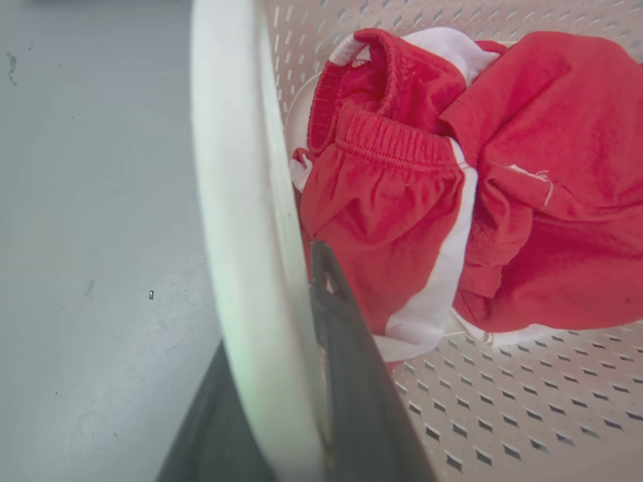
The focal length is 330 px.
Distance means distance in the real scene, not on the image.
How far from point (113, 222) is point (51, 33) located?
0.829ft

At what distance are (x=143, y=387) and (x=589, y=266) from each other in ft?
1.545

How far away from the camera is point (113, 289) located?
0.403m

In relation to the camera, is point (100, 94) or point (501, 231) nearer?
point (501, 231)

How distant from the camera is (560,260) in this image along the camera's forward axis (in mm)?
214

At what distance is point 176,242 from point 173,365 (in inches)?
6.16

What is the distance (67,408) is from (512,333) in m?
0.502

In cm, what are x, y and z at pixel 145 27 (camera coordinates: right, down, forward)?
(-22.5, -27.5, 39.7)

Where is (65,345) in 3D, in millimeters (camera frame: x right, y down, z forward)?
(-321, 132, 396)

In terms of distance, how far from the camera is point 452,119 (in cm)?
18.8

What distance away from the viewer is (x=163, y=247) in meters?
0.411

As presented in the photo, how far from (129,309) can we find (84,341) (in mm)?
69

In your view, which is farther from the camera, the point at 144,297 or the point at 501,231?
the point at 144,297

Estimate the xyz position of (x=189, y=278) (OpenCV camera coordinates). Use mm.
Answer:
(-168, 48, 416)

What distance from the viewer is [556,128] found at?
0.651 ft

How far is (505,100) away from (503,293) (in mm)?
122

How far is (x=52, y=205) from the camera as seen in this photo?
1.276 ft

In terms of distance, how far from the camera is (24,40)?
0.375 metres

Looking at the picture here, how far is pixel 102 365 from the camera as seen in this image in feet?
1.320

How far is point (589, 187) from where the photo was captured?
0.673 ft

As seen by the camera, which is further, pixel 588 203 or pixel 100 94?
pixel 100 94
